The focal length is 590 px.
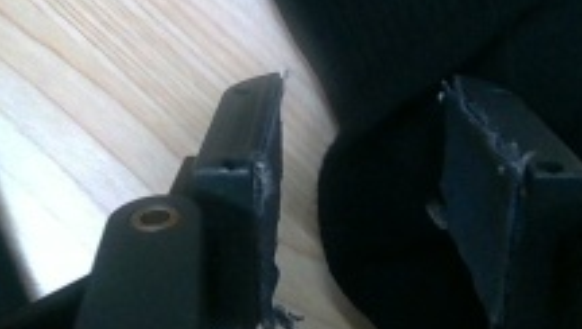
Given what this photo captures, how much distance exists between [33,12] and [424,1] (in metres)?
0.087

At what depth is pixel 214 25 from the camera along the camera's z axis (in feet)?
0.420

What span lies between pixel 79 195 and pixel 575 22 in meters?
0.104

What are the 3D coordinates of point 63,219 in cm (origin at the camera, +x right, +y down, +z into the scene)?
(-4.7, 1.1, 12.5)

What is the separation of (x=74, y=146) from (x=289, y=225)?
0.053m

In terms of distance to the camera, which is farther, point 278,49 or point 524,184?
point 278,49

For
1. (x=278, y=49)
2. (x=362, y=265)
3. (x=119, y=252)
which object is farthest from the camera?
(x=278, y=49)

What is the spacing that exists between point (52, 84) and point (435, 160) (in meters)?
0.084

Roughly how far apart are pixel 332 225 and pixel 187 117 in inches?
1.76

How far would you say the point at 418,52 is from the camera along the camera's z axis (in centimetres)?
10.2

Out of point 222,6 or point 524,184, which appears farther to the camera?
point 222,6

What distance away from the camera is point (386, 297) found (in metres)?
0.096

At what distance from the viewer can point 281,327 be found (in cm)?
11.9

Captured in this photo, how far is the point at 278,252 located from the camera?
0.108 m

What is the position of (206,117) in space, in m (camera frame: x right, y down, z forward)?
(-0.018, -0.010, 0.125)

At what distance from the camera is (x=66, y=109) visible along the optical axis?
12.8 cm

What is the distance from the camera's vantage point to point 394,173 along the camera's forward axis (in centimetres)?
9.8

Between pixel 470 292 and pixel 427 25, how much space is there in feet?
0.152

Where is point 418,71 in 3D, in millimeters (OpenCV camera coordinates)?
(22, -16, 100)

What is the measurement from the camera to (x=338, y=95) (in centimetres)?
10.3

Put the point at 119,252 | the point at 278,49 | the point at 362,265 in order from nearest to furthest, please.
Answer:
the point at 119,252 → the point at 362,265 → the point at 278,49

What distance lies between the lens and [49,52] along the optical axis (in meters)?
0.130
